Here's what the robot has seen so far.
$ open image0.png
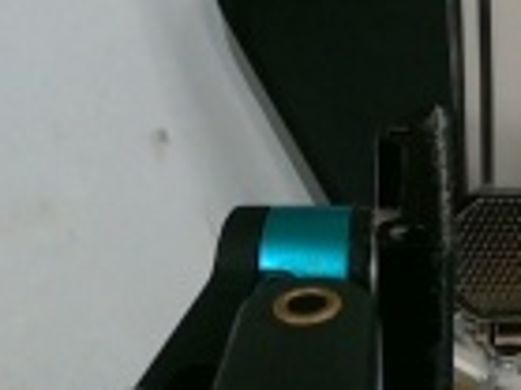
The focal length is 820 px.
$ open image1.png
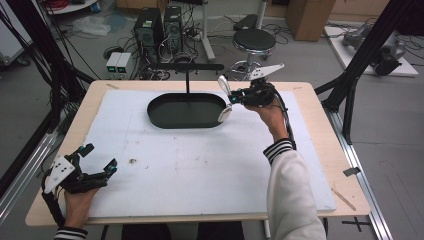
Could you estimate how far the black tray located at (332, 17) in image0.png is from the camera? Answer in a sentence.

The black tray located at (332, 17) in image0.png lies at roughly 0.365 metres from the camera.

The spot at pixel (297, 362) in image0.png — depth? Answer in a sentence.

Relative to the camera, the spot at pixel (297, 362) in image0.png sits at a depth of 0.063 metres.

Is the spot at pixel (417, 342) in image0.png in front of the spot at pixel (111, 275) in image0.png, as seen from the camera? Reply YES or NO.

YES

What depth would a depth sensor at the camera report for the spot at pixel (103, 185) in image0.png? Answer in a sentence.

Measured from the camera, the spot at pixel (103, 185) in image0.png is 0.326 metres away.

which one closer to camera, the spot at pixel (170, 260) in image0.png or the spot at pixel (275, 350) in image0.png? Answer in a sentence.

In the depth comparison of the spot at pixel (170, 260) in image0.png and the spot at pixel (275, 350) in image0.png, the closer one is the spot at pixel (275, 350) in image0.png.

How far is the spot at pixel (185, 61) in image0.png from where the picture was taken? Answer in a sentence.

The distance from the camera to the spot at pixel (185, 61) in image0.png is 0.362 metres.

